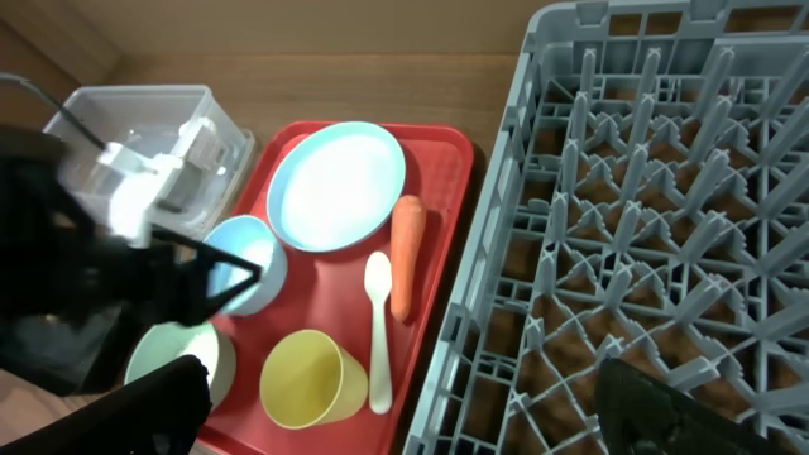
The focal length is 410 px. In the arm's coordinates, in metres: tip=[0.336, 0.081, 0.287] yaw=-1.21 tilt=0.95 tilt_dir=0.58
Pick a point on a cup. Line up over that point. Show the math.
Cup: at (312, 384)
Going straight down, the gripper lands at: (499, 427)
Offset right in the picture ~ -0.161 m
Offset up in the picture ~ 0.034 m
Picture right, in the arm's axes = (cos(yaw), sin(yaw)) = (cos(-1.21), sin(-1.21)) = (0.353, -0.936)
Picture up, in the arm's axes = (-sin(yaw), cos(yaw)) = (0.936, 0.353)
Move = offset right * picture right + offset up * picture up = -0.161 * (0.353, -0.936) + 0.034 * (0.936, 0.353) = (-0.025, 0.163) m
New position = tip + move = (0.336, 0.081) + (-0.025, 0.163) = (0.311, 0.244) m
Length of the move = sqrt((-0.025)**2 + 0.163**2) = 0.165 m
Lined up before the move (within 0.02 m)? 0.165 >= 0.02, so no
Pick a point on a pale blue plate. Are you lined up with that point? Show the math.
Pale blue plate: at (338, 178)
Going straight down, the gripper lands at: (499, 427)
Offset right in the picture ~ -0.173 m
Offset up in the picture ~ 0.286 m
Picture right, in the arm's axes = (cos(yaw), sin(yaw)) = (cos(-1.21), sin(-1.21)) = (0.353, -0.936)
Picture up, in the arm's axes = (-sin(yaw), cos(yaw)) = (0.936, 0.353)
Move = offset right * picture right + offset up * picture up = -0.173 * (0.353, -0.936) + 0.286 * (0.936, 0.353) = (0.207, 0.263) m
New position = tip + move = (0.336, 0.081) + (0.207, 0.263) = (0.543, 0.344) m
Length of the move = sqrt(0.207**2 + 0.263**2) = 0.335 m
Lined up (within 0.02 m)? 0.335 >= 0.02, so no
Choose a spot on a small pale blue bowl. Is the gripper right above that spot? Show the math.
Small pale blue bowl: at (243, 235)
Going straight down, the gripper lands at: (499, 427)
Offset right in the picture ~ -0.284 m
Offset up in the picture ~ 0.210 m
Picture right, in the arm's axes = (cos(yaw), sin(yaw)) = (cos(-1.21), sin(-1.21)) = (0.353, -0.936)
Picture up, in the arm's axes = (-sin(yaw), cos(yaw)) = (0.936, 0.353)
Move = offset right * picture right + offset up * picture up = -0.284 * (0.353, -0.936) + 0.210 * (0.936, 0.353) = (0.096, 0.340) m
New position = tip + move = (0.336, 0.081) + (0.096, 0.340) = (0.432, 0.421) m
Length of the move = sqrt(0.096**2 + 0.340**2) = 0.353 m
Lined up (within 0.02 m)? 0.353 >= 0.02, so no
